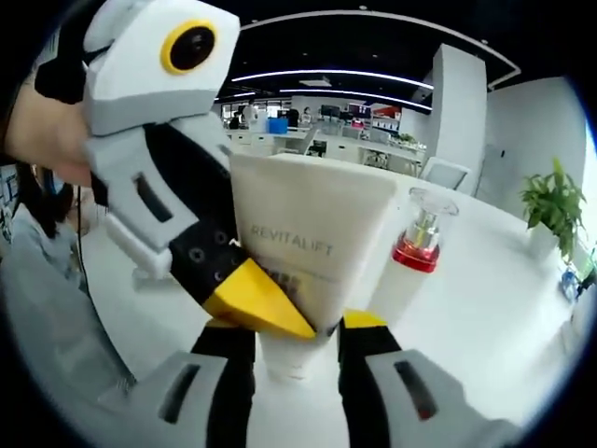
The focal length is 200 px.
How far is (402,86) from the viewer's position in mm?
3869

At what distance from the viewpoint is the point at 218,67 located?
0.069 meters

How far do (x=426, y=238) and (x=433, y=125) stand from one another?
2922 millimetres

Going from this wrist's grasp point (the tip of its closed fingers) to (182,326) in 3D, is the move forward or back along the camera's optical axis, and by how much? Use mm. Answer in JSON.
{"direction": "forward", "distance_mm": 51}

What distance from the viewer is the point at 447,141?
178.8 centimetres

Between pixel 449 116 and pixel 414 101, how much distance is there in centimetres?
375.7

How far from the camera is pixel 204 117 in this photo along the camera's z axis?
97 mm

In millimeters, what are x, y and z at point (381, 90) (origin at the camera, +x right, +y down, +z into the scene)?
(2496, -3901, 4401)

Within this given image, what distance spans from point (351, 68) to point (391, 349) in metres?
5.209

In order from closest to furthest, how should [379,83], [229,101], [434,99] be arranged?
1. [434,99]
2. [379,83]
3. [229,101]

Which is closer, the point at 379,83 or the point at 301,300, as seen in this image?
the point at 301,300

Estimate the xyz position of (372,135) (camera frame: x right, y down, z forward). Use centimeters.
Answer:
(189.1, -217.5, 431.2)

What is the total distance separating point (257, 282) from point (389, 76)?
204.08 inches

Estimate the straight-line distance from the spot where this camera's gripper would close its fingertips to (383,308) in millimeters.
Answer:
67

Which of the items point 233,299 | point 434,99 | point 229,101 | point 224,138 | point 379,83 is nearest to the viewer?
point 233,299

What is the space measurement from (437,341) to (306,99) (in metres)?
6.313

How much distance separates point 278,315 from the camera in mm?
68

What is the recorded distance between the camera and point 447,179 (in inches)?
37.48

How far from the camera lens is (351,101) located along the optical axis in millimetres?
4904

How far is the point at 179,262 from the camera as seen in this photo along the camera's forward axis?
0.194 feet

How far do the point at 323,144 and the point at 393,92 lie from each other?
4.191 m

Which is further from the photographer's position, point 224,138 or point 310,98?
point 310,98

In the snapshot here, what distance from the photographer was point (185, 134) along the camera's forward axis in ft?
0.272

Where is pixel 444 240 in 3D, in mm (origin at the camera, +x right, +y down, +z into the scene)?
(356, 43, 374)

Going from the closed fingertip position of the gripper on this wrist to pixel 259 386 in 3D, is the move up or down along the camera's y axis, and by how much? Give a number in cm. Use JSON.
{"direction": "down", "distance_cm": 9.8}

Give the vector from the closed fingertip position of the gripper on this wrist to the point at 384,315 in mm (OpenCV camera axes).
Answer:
(65, 26, 17)

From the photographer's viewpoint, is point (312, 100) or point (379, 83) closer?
point (379, 83)
